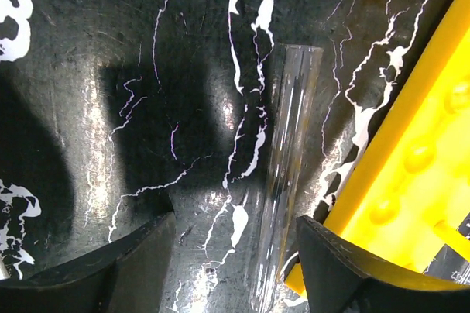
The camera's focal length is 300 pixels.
Is the gripper's aim off the yellow holed rack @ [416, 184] by no more than 5cm? Yes or no?
Answer: No
distance from fingertips to the slanted tube @ [296, 62]?
Answer: 7.8cm
Report the depth value at the yellow holed rack.
Answer: 15.1cm
